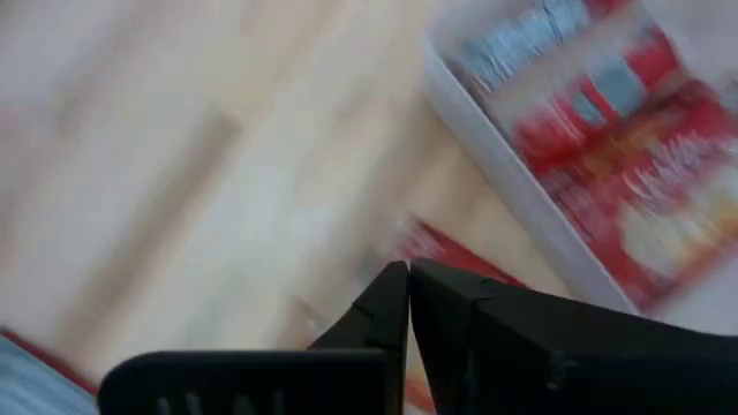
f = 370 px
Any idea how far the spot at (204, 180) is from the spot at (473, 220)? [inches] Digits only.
8.1
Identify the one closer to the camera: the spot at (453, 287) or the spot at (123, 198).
spot at (453, 287)
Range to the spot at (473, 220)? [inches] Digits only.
11.2
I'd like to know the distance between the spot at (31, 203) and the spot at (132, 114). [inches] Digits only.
3.8
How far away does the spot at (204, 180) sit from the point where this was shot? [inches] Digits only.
11.0
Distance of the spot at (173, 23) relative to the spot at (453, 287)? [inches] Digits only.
12.8
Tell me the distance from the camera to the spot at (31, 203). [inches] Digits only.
10.6
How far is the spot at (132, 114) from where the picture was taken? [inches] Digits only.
11.2
